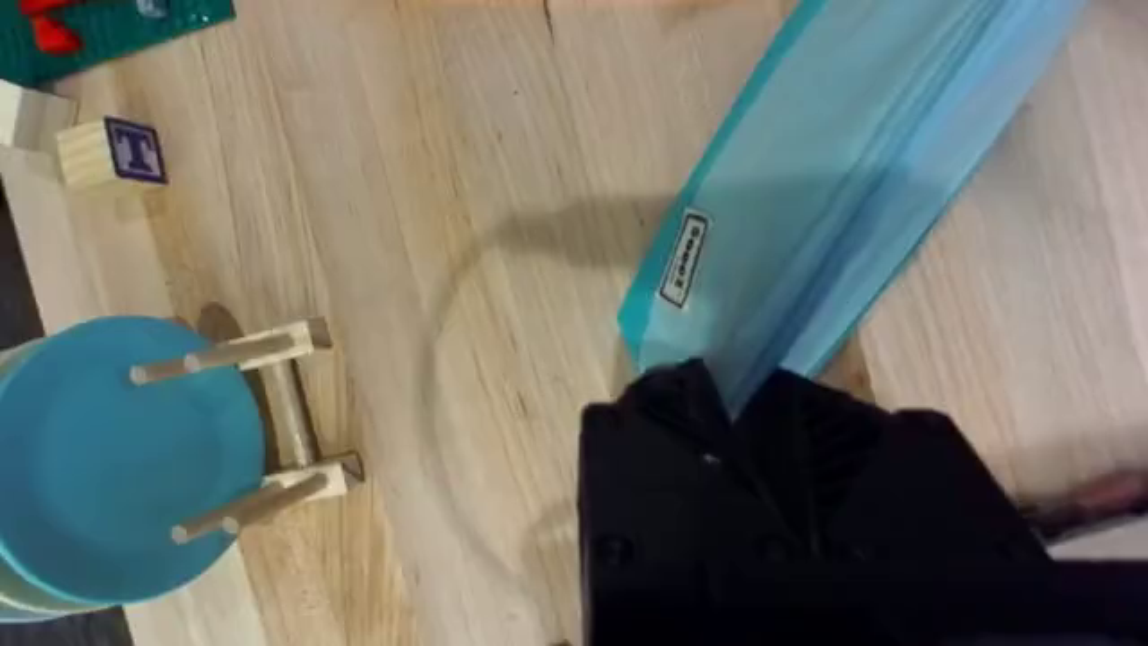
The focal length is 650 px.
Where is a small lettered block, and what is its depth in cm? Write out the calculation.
Location: (110, 149)
Edges: (112, 117), (112, 191)
Span in the image = 191 − 117 = 74 px
Real span ≈ 3.4 cm
Depth = focal length × real span ÷ span in the image = 650 × 3.4 ÷ 74 = 29.9 cm
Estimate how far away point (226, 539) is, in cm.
29.2
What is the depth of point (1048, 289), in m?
0.245
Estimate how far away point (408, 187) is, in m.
0.301
